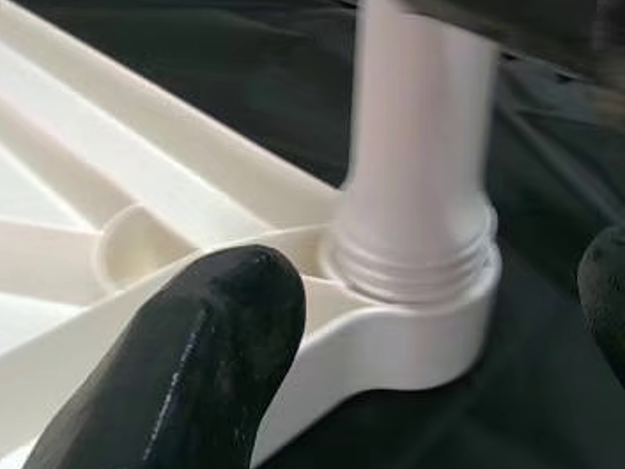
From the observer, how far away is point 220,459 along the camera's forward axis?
0.243 feet

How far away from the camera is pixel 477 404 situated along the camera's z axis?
8.37 inches

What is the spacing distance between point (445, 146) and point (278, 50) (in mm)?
262

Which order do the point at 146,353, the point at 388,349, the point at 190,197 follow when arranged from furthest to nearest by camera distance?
1. the point at 190,197
2. the point at 388,349
3. the point at 146,353

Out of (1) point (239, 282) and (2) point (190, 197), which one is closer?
(1) point (239, 282)

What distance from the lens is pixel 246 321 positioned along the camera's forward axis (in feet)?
0.272

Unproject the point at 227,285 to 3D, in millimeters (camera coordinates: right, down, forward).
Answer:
(-9, 6, 84)

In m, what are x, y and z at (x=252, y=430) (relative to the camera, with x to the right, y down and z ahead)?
(-0.007, 0.023, 0.089)

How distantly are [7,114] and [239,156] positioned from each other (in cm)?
12.5

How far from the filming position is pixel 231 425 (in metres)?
0.077

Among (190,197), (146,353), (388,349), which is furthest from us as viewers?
(190,197)

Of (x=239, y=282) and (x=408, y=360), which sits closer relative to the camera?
(x=239, y=282)

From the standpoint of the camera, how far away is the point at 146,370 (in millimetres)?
70

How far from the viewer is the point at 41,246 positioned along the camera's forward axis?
23.9 centimetres

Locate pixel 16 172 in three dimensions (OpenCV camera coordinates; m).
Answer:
(-0.119, -0.025, 0.303)

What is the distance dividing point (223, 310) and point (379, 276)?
0.428 ft

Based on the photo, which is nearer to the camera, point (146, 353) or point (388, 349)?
point (146, 353)

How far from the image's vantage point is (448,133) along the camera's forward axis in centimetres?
18.5

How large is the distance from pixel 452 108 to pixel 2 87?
0.811 feet

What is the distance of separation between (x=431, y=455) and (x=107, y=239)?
0.124m

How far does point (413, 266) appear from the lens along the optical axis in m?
0.201

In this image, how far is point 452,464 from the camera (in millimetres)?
198

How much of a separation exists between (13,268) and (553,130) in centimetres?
25.0
